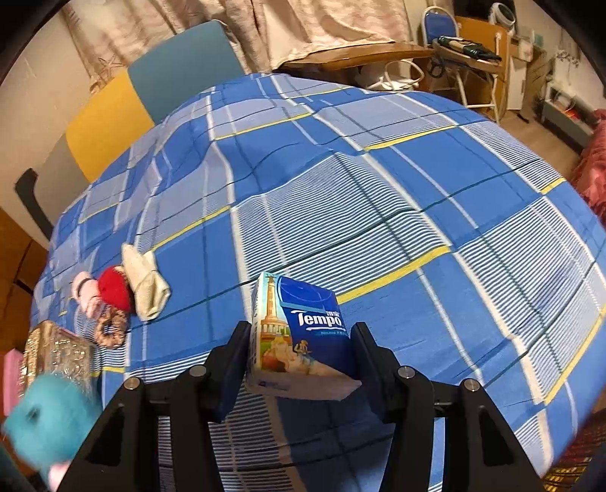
Input: If I drew a straight line from the Tempo tissue pack at <303, 340> to the spot at pixel <423, 343>, how long would it be, in centimeters? Leave out the unit.
Output: 9.0
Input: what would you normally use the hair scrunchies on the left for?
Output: tying up hair
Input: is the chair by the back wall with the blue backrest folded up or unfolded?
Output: it's unfolded, with things sitting on its seat.
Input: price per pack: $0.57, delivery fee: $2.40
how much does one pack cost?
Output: $0.57 per pack
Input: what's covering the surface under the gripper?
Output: it's covered with a blue and white checked cloth with yellow lines.
